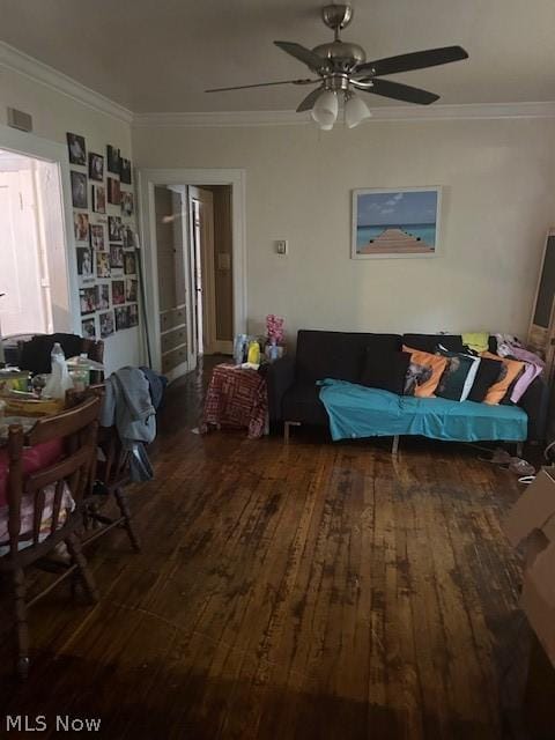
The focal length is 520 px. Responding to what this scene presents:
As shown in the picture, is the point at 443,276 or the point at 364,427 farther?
the point at 443,276

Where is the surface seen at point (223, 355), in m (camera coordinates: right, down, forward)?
(-0.73, -0.20, 7.07)

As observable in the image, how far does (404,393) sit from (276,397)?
96cm

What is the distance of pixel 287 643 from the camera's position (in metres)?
1.93

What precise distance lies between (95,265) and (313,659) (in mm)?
3399

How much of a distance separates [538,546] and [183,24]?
2.85m

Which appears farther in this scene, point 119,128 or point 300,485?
point 119,128

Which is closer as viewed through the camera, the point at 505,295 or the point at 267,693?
the point at 267,693

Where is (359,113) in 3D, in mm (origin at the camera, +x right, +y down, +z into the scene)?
(407, -1279, 2607)

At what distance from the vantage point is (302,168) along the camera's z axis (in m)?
4.50

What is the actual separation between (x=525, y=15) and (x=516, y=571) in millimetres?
2662

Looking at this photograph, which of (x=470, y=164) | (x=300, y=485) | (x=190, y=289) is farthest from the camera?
(x=190, y=289)

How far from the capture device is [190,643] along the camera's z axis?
1917 millimetres

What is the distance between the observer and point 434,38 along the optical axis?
2842 mm

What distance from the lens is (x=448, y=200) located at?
4.33 meters

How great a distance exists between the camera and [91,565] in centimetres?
237

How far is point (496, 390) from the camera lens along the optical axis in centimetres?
374

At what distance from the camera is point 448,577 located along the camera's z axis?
91.7 inches

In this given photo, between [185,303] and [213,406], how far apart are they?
2.15 m

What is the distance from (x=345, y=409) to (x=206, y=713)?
2381 millimetres

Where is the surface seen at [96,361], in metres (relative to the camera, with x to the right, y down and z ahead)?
(-0.98, -0.05, 2.83)

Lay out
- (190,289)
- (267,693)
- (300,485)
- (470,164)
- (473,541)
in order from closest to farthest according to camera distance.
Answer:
1. (267,693)
2. (473,541)
3. (300,485)
4. (470,164)
5. (190,289)

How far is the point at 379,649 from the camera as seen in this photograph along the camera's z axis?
6.26 feet
